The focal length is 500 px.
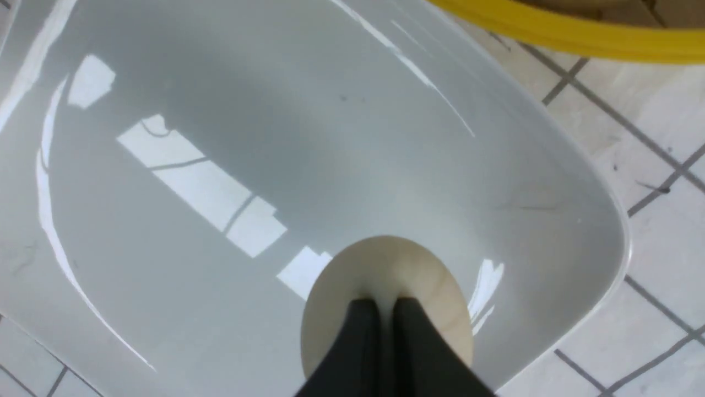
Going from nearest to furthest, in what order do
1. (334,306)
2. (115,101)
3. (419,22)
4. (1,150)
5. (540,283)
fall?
(334,306) < (419,22) < (540,283) < (115,101) < (1,150)

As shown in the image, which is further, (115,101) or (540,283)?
(115,101)

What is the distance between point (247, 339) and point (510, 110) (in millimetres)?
158

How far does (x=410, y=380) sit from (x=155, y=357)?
0.213 metres

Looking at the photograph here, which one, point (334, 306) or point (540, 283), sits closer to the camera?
point (334, 306)

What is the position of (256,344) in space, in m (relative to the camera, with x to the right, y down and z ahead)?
(-0.050, 0.064, 0.234)

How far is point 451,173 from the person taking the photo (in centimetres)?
18.1

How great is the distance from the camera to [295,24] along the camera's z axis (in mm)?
182

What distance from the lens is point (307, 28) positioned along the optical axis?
0.592ft

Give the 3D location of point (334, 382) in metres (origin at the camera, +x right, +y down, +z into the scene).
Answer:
(-0.005, 0.028, 0.080)

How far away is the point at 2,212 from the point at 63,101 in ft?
0.245

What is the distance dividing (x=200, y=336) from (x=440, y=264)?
0.163m

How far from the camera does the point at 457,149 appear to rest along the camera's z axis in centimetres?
17.6

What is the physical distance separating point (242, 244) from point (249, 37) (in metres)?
0.087

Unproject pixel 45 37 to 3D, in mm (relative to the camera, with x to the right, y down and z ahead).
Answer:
(-134, -72, 212)

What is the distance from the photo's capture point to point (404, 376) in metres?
0.091

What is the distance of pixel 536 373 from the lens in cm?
19.9

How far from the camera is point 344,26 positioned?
175mm

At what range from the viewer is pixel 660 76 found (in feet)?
0.520

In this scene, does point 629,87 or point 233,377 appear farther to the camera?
point 233,377

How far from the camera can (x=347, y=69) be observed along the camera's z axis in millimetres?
181

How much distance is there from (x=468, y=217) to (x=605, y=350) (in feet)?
0.237

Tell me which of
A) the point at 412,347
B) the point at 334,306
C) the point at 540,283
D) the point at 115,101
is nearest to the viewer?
the point at 412,347
